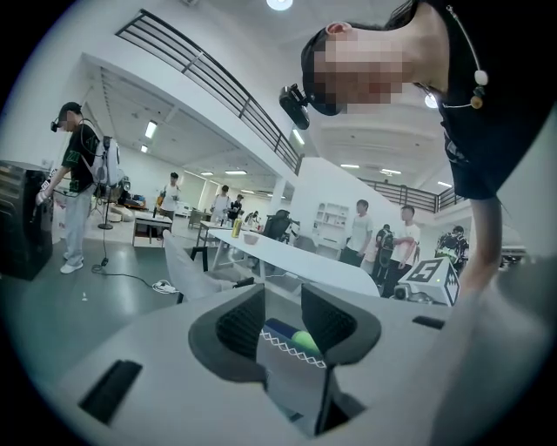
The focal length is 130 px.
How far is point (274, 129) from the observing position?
10.671 ft

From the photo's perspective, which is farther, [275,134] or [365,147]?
[365,147]

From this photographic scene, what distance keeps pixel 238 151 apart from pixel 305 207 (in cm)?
257.0

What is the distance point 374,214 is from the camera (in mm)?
3220

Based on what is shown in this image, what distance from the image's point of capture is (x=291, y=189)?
528.4 centimetres

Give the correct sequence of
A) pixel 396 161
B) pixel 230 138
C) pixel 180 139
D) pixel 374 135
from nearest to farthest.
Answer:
pixel 230 138 < pixel 180 139 < pixel 374 135 < pixel 396 161

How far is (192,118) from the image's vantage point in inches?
77.85

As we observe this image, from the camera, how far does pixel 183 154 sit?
12.335ft

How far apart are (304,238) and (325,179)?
253.1 centimetres

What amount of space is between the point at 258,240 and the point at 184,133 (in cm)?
354.2

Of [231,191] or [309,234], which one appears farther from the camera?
[231,191]

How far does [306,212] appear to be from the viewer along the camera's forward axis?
159.88 inches

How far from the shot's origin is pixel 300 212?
415.2cm

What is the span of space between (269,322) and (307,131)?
5.767m

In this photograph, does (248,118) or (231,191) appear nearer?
(248,118)

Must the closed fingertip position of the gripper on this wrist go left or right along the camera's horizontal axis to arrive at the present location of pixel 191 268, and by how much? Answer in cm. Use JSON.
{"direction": "left", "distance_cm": 34.4}

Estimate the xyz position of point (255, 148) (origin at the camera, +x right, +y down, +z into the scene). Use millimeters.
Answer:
(-546, -1620, 2698)

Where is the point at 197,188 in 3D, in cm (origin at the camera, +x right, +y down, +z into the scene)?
(-378.3, -149.4, 541.9)

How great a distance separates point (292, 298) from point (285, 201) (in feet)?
17.515

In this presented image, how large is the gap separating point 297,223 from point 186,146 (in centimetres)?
418.1

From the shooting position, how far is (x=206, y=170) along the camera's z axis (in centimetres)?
511.7

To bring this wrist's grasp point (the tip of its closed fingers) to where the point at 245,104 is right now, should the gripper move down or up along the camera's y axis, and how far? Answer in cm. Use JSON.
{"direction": "up", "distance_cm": 261.4}

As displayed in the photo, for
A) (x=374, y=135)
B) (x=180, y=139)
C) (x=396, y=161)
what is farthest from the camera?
(x=396, y=161)

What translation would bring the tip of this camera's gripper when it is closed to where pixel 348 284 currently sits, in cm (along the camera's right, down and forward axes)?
(31.7, 24.8, 43.6)

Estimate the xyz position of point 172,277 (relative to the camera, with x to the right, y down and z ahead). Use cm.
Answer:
(-47.5, 25.2, 46.2)

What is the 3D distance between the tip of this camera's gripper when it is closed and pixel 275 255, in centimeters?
69.0

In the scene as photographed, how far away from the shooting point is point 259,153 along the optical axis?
9.340 feet
